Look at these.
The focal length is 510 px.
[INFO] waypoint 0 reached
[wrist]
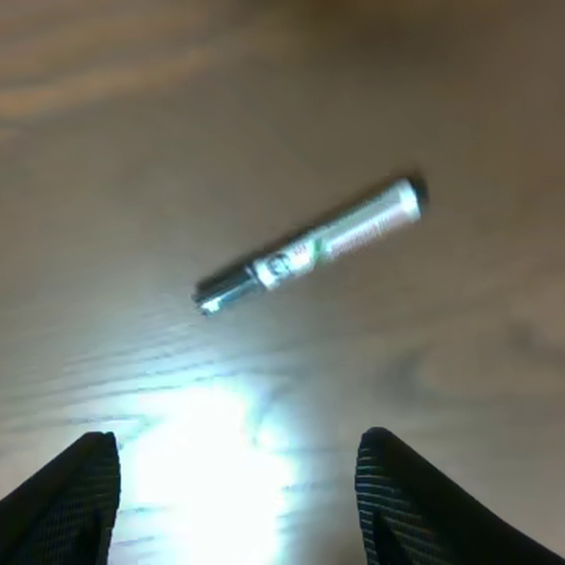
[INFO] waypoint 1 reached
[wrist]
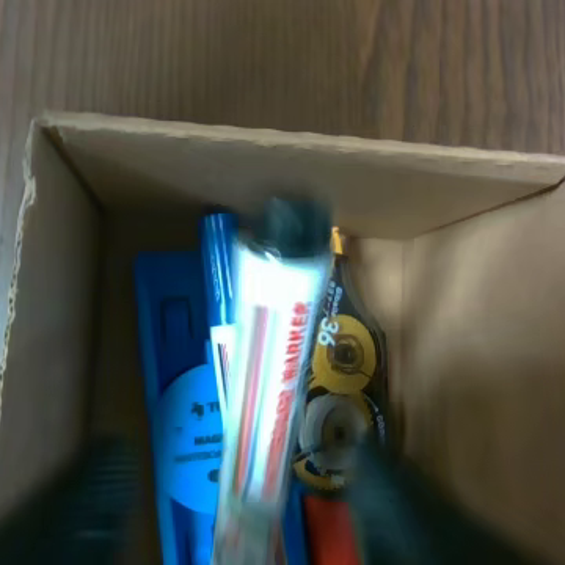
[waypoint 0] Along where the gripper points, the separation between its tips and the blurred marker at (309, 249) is 7 inches.
